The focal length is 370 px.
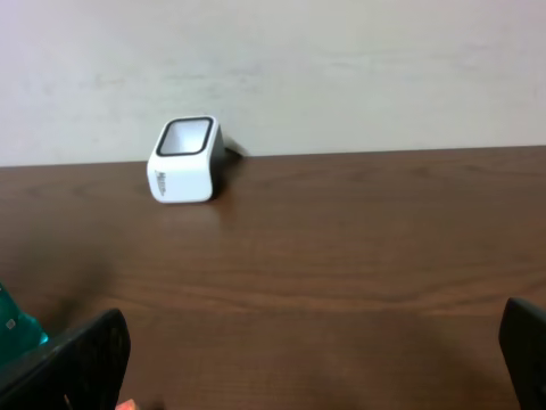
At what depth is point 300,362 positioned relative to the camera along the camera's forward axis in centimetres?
27.4

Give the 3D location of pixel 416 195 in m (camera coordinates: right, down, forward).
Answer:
(0.180, -0.012, 0.449)

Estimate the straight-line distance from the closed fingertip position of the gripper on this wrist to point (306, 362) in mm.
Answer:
197

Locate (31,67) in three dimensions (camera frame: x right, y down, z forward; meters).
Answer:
(-0.391, -0.223, 0.631)

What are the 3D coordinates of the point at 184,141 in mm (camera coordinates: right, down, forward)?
(-120, -87, 522)

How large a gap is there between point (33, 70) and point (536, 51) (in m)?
0.763

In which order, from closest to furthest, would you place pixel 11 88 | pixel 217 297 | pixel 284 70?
pixel 217 297, pixel 284 70, pixel 11 88

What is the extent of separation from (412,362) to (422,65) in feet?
1.355

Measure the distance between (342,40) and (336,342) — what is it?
0.410m

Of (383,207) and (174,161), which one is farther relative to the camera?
(174,161)

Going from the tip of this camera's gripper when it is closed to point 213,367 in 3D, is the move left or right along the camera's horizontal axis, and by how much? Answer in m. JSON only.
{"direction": "left", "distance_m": 0.053}

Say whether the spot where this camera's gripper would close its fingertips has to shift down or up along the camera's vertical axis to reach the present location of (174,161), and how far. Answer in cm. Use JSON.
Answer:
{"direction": "up", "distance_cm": 9.2}

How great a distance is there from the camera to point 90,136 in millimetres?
674

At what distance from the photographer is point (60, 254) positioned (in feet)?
1.488

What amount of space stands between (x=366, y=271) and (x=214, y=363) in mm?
157

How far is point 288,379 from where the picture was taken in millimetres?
264

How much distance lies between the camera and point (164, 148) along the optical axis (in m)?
0.520

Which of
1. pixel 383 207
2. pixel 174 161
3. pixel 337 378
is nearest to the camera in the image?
pixel 337 378

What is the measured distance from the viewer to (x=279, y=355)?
0.282 metres

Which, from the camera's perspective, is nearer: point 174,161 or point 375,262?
point 375,262

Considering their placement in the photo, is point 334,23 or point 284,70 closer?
point 334,23

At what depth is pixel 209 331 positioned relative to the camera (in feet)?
1.030

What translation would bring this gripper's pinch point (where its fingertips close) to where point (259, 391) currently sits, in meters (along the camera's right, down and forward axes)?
(-0.017, 0.096, 0.166)

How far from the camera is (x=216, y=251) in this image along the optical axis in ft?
1.346

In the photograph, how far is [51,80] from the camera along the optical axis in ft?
2.081

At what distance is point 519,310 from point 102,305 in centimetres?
36.3

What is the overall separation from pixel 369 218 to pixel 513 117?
297 mm
